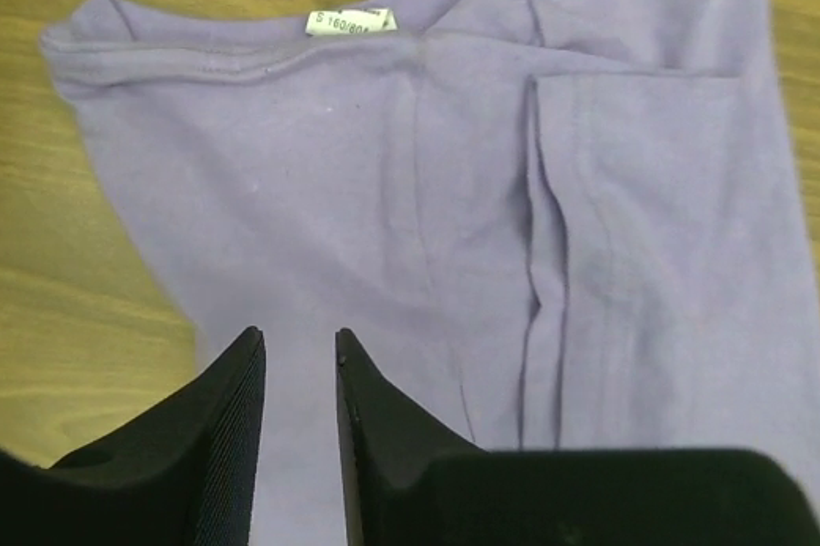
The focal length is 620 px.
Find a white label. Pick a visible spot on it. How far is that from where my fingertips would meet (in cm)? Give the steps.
Where the fingertips would meet: pixel (298, 335), depth ≈ 14.9 cm
White label: pixel (378, 19), depth ≈ 21.2 cm
Ahead = object depth - fingertip depth = 21.2 - 14.9 = 6.3 cm
Right of the fingertips ≈ 2.5 cm
Down from the fingertips ≈ -10.2 cm
Distance = √(ahead² + right² + down²) = √(6.3² + 2.5² + (-10.2)²) = 12.2 cm
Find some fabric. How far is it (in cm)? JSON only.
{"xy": [532, 188], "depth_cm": 21.9}
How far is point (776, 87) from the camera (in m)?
0.215
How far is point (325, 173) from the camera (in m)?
0.218
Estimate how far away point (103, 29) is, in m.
0.211
